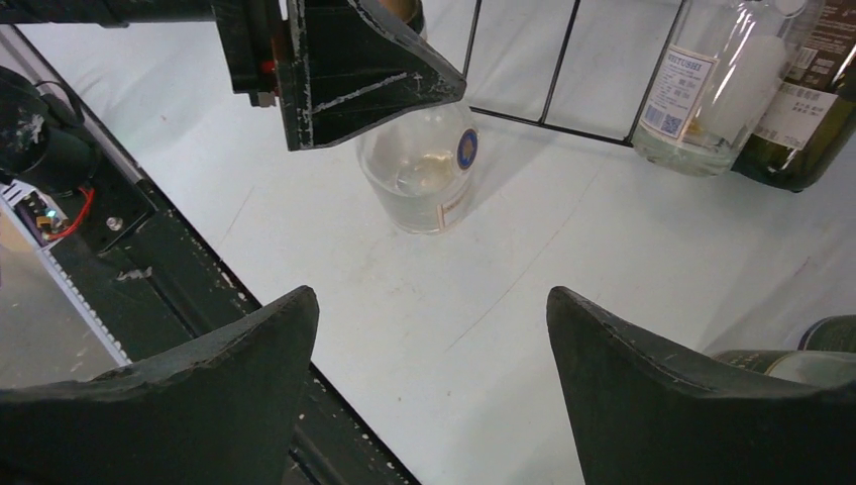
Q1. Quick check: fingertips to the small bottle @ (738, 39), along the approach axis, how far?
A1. ~9.8 inches

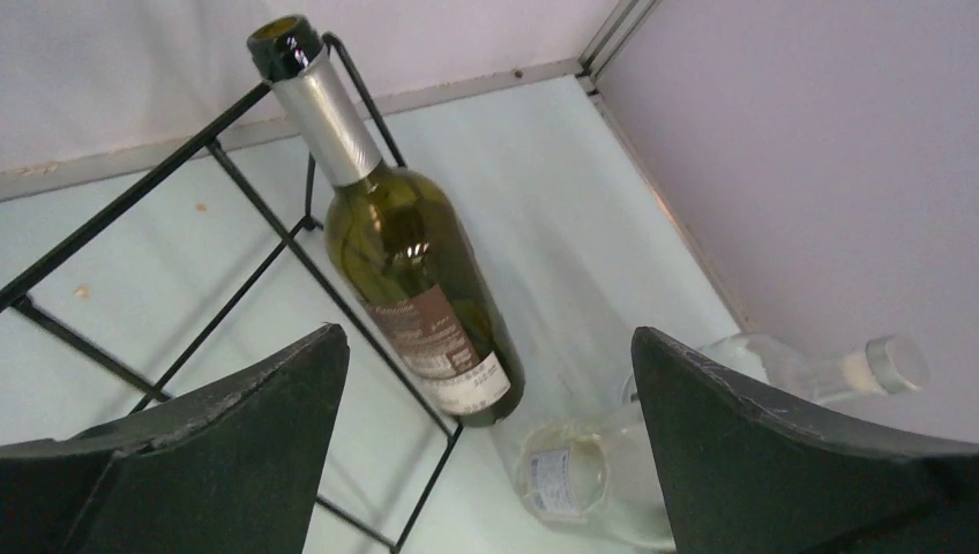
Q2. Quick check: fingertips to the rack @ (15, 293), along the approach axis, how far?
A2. ~0.5 inches

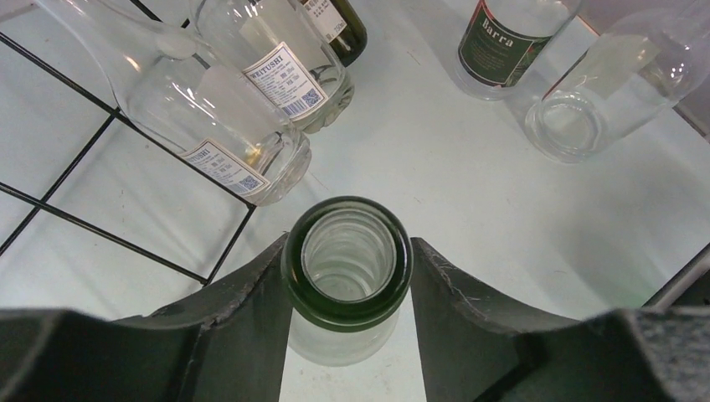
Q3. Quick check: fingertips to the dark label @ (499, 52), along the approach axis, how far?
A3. ~10.8 inches

